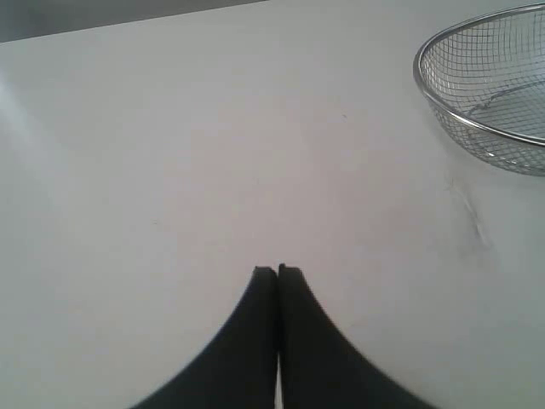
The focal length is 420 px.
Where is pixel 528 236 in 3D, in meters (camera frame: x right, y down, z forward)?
(0.171, 0.034, 0.283)

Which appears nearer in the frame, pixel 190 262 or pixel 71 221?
pixel 190 262

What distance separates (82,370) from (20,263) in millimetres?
111

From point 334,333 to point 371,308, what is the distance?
182 mm

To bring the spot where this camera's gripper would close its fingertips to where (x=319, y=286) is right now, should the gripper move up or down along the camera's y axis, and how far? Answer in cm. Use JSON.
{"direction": "down", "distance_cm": 3.2}

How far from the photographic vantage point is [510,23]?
1.410 feet

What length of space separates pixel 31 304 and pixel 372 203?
24.8 centimetres

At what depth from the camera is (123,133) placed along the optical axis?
0.430 meters

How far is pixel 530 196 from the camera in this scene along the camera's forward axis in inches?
12.19

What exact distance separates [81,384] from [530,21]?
497mm

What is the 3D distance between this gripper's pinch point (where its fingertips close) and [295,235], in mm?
184

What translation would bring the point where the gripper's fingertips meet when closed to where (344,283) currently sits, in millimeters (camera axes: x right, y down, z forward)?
(45, 30, 149)

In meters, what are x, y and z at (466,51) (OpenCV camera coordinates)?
(0.196, -0.135, 0.426)

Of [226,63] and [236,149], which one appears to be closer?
[236,149]

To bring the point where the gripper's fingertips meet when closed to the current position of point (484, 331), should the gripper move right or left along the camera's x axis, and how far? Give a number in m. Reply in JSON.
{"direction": "right", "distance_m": 0.117}

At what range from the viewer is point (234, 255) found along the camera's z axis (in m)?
0.294

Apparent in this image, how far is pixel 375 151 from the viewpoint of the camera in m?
0.367

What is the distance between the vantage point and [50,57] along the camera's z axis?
603 millimetres

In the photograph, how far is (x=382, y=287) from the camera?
0.263 m

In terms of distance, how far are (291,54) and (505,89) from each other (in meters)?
0.243

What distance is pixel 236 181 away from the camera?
0.355m

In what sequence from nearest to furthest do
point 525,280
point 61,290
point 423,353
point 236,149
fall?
point 423,353, point 525,280, point 61,290, point 236,149

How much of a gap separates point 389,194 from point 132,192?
0.212 metres

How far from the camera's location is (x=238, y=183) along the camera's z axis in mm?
353

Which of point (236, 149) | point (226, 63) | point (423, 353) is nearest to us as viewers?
point (423, 353)

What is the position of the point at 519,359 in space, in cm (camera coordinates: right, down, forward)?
(13.0, 9.1, 22.2)

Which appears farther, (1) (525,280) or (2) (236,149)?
(2) (236,149)
